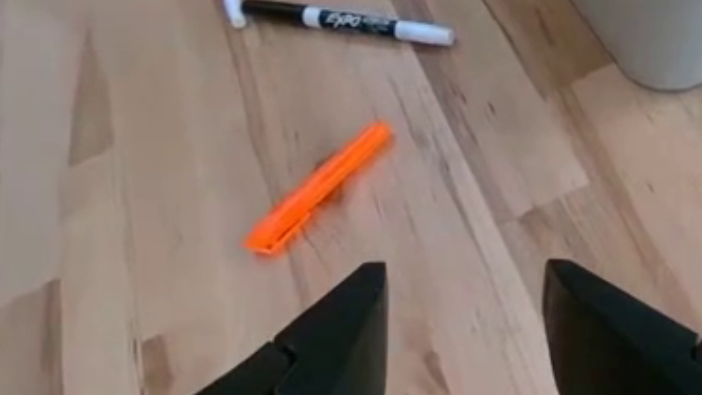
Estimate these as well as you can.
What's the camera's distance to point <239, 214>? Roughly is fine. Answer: 32 centimetres.
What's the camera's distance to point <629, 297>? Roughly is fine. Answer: 8 centimetres.
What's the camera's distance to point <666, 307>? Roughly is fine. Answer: 22 centimetres.
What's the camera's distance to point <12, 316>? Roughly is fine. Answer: 34 centimetres.
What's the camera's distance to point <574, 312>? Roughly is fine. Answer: 9 centimetres.
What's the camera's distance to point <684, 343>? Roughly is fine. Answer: 7 centimetres.
